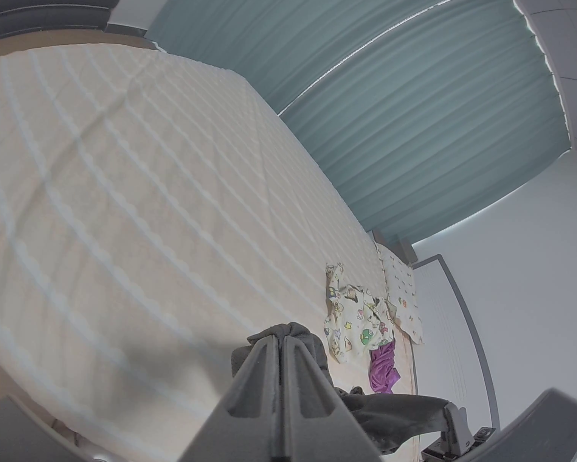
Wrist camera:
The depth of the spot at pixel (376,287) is 38.9in.
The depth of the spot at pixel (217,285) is 11.8in.
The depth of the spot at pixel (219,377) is 8.8in.
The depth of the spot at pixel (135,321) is 7.0in.
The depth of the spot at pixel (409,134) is 51.9in.
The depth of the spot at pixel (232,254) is 14.1in.
